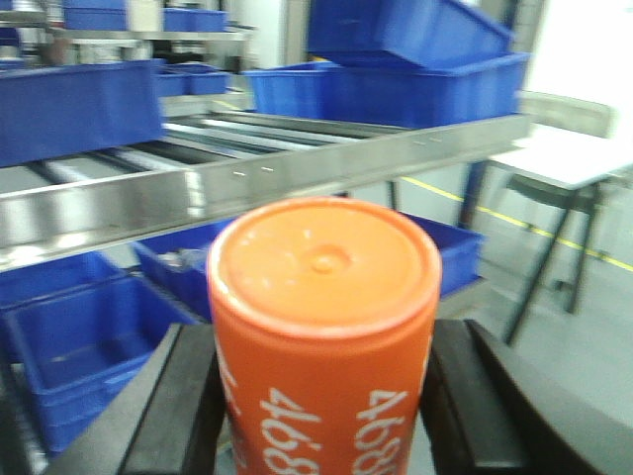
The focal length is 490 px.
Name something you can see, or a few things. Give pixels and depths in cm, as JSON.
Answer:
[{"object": "orange capacitor", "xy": [324, 337], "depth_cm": 7.7}]

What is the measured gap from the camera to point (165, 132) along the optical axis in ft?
3.82

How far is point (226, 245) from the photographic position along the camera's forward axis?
0.10 metres

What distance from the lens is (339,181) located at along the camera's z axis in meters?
1.03

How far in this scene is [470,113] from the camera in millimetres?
1313

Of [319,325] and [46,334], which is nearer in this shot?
[319,325]

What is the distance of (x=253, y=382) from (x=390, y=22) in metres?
1.19

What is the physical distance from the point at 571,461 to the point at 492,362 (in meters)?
0.03

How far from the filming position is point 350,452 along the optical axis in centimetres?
9.1

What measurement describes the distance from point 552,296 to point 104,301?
1.89 meters

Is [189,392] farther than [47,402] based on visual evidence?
No

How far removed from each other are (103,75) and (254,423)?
3.625ft

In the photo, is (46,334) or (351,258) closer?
(351,258)

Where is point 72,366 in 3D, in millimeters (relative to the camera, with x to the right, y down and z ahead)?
(-636, 382, 1285)

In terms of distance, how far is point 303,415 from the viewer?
85mm

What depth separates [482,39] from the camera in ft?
4.63

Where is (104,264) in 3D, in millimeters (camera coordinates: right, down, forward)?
(-664, 139, 1538)

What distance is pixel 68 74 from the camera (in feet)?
3.30
